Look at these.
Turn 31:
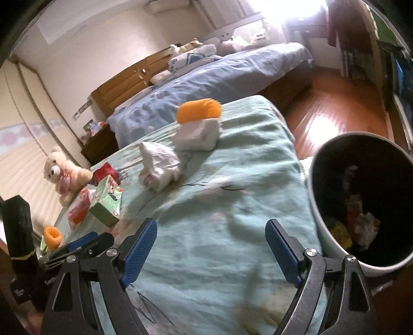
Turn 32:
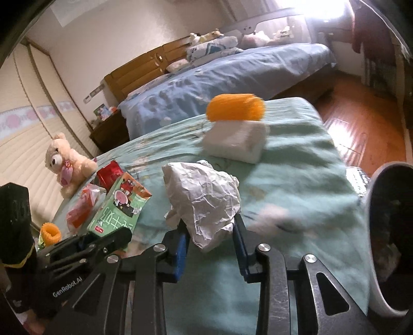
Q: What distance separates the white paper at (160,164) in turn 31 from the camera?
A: 8.1 inches
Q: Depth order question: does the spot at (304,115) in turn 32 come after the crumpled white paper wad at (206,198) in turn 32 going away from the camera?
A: Yes
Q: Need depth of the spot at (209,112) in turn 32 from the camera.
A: 9.0 inches
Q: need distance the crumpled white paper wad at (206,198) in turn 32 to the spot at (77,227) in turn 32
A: 13.0 inches
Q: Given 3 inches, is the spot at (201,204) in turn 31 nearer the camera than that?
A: No
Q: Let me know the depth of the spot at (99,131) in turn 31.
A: 70.1 inches
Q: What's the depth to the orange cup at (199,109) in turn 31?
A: 10.2 inches
